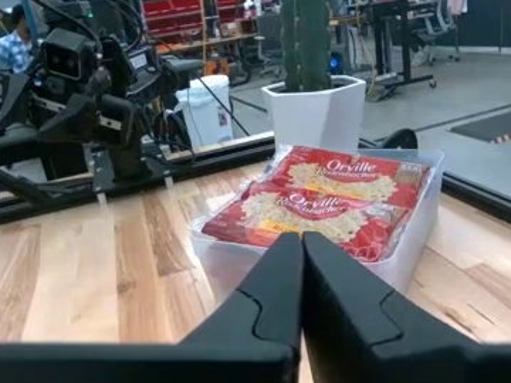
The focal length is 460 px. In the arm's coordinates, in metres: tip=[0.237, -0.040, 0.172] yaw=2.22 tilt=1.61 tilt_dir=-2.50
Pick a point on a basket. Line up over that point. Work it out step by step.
Basket: pixel (230, 263)
Spot straight below the gripper: below the picture
Error right in the picture: about -0.055 m
Error up in the picture: about 0.259 m
Picture right, in the arm's axes = (cos(yaw), sin(yaw)) = (cos(2.22), sin(2.22)) = (-0.605, 0.797)
Picture up, in the arm's axes = (-sin(yaw), cos(yaw)) = (-0.797, -0.605)
Move = error right * picture right + error up * picture up = -0.055 * (-0.605, 0.797) + 0.259 * (-0.797, -0.605) = (-0.173, -0.201) m
Target = tip + move = (0.237, -0.040) + (-0.173, -0.201) = (0.064, -0.241) m
Distance to move = sqrt((-0.173)^2 + (-0.201)^2) = 0.265 m
Lined up before the move (within 0.02 m)? 0.265 >= 0.02, so no
